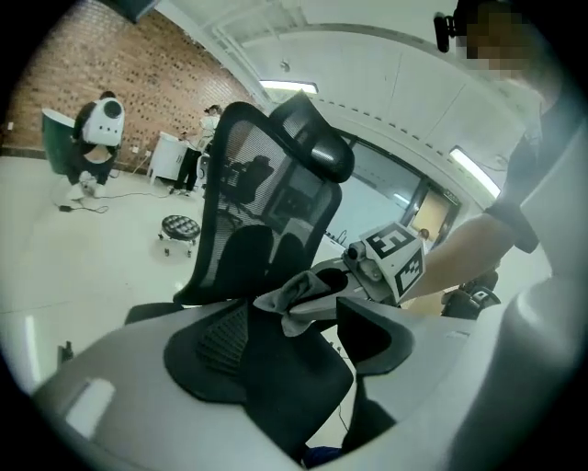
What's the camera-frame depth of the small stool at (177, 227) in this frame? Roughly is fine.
962 millimetres
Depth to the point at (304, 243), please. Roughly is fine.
538 millimetres
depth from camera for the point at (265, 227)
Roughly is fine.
398 millimetres
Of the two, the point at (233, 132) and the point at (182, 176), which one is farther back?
the point at (182, 176)
